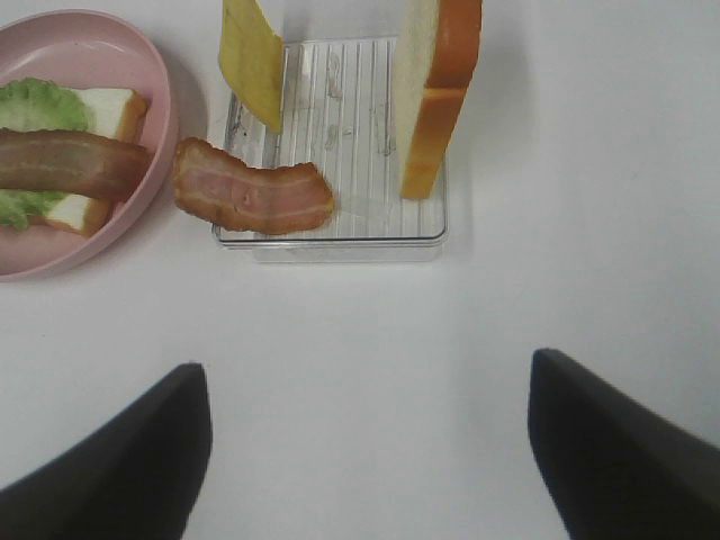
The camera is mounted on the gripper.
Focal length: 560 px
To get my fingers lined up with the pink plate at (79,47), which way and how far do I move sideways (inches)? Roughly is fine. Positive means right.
-8

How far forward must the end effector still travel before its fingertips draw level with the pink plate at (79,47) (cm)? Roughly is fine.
37

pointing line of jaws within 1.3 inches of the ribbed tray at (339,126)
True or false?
true

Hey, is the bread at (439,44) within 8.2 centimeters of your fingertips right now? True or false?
false

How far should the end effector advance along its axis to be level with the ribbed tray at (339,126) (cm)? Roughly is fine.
30

